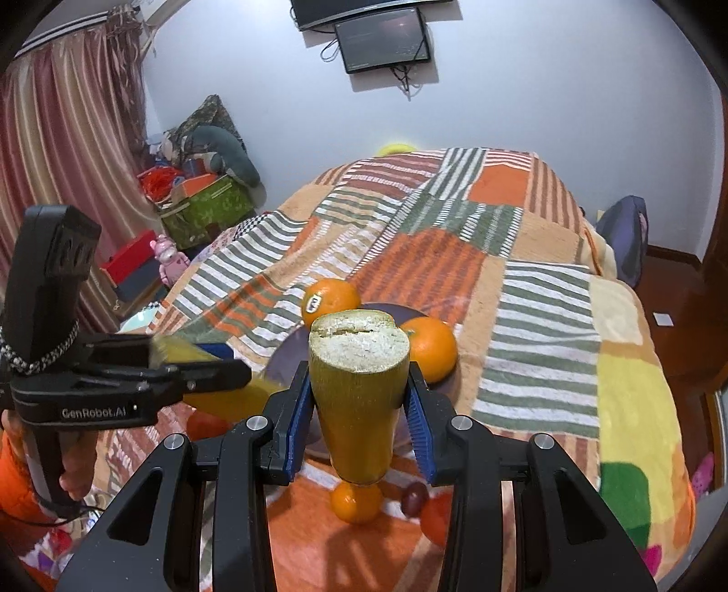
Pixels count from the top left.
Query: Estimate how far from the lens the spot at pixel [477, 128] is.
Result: Approx. 101.9 cm
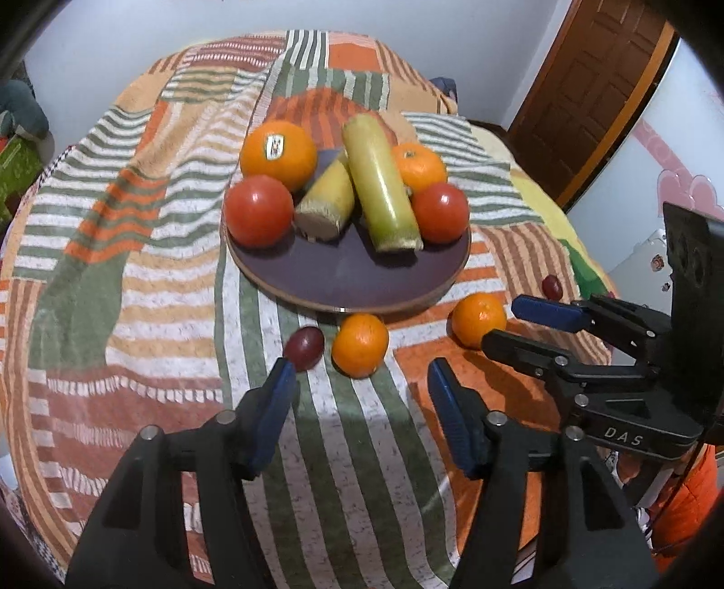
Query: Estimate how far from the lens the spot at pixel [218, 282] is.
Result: Approx. 16.7 cm
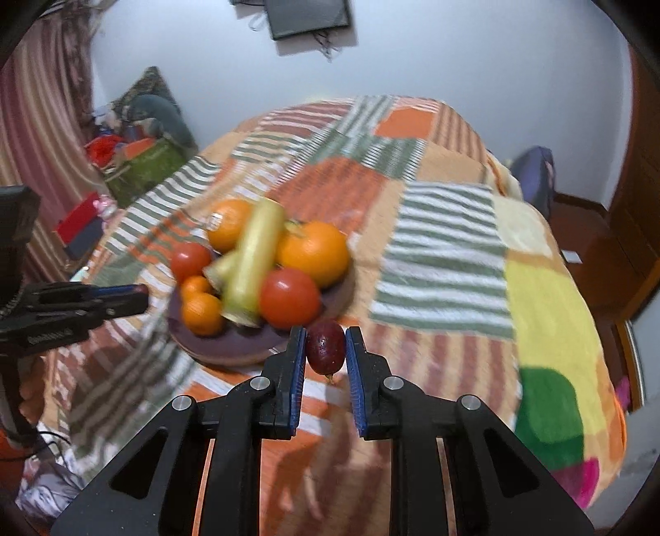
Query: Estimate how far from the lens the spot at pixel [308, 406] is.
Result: Approx. 15.7 cm
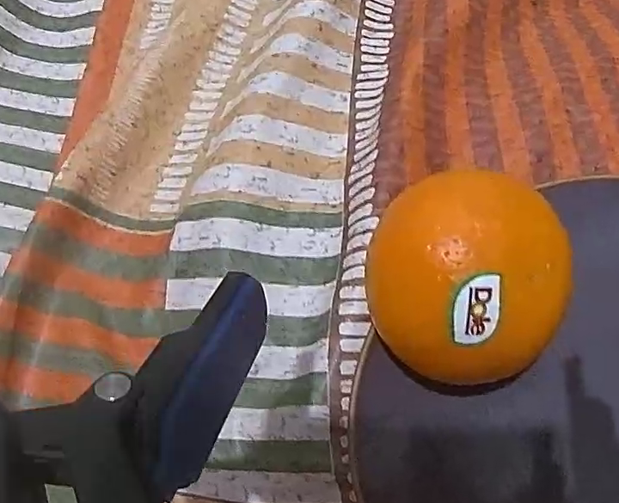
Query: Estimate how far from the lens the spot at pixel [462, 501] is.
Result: Approx. 15.4 cm
